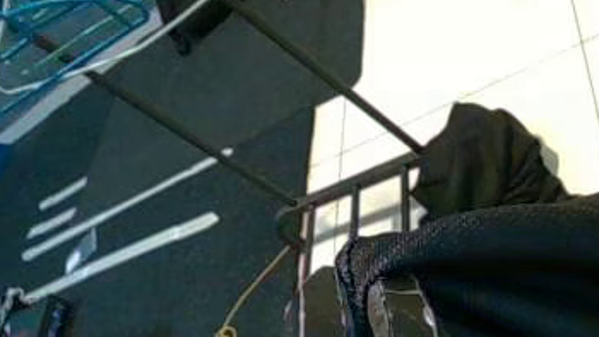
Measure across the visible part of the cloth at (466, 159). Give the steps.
Physical size ≈ 18.4 cm
Edge pixels: (420, 167), (540, 147)
Size in the image = √((540 − 420)² + (167 − 147)²) = 122 px
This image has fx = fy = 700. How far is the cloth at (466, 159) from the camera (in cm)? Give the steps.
Depth = focal length × physical size ÷ size in the image = 700 × 18.4 ÷ 122 = 105.6 cm
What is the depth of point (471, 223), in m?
0.117
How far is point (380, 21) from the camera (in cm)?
165.0
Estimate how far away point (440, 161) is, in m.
1.086
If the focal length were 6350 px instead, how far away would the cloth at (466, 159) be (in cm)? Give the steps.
Depth = focal length × physical size ÷ size in the image = 6350 × 18.4 ÷ 122 = 957.7 cm
